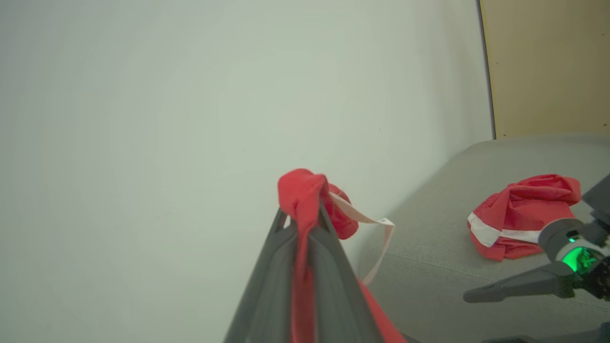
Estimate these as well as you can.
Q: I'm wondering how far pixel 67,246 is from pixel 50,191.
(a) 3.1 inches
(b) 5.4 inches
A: (a)
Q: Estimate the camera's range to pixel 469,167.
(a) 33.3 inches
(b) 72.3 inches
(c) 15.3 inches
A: (a)
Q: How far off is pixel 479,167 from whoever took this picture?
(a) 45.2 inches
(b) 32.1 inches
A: (b)
